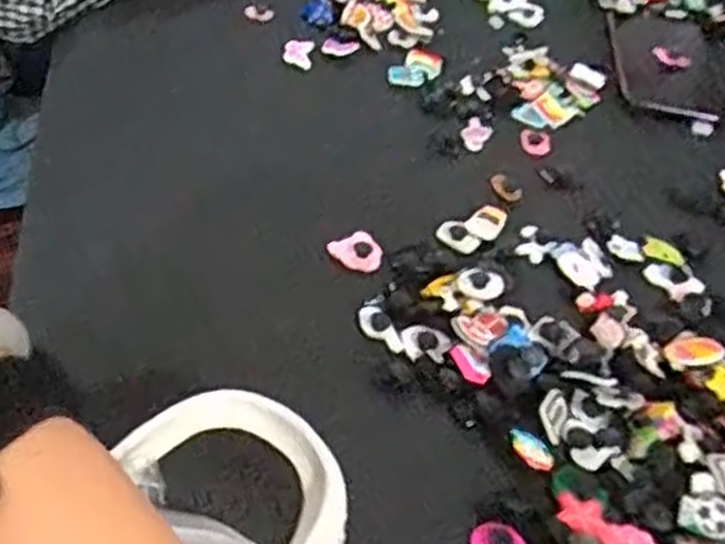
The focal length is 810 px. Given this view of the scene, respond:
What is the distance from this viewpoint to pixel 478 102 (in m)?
0.671

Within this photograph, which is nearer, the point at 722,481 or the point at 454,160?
the point at 722,481

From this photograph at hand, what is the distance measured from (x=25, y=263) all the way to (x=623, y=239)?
0.384 metres

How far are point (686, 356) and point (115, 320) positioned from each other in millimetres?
319

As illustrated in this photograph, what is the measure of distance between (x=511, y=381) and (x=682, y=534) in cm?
9.8

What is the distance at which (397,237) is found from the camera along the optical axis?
54.1 centimetres

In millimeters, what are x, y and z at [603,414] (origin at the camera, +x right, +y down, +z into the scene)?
(119, 70, 473)

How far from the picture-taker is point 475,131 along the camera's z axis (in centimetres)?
64.5

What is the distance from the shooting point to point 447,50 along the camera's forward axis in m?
0.719

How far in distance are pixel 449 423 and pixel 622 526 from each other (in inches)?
3.39

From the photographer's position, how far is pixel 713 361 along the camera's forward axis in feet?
1.632

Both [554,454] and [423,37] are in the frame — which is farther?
[423,37]

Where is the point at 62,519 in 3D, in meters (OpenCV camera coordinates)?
(-0.067, 0.056, 0.181)

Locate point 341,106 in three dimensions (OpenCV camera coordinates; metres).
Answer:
(-0.016, -0.130, 0.637)

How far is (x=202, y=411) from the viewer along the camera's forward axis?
0.353 m

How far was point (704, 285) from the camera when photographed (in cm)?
56.0

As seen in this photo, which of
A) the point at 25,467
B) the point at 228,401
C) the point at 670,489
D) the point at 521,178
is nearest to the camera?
the point at 25,467

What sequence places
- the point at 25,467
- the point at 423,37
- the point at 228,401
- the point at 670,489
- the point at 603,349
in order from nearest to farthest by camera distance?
the point at 25,467 → the point at 228,401 → the point at 670,489 → the point at 603,349 → the point at 423,37

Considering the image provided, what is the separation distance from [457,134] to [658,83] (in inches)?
7.77

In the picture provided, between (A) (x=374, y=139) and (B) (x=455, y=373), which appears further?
(A) (x=374, y=139)

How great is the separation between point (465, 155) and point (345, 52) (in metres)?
0.150

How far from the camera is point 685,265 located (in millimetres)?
568

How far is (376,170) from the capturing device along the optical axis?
58.5 centimetres
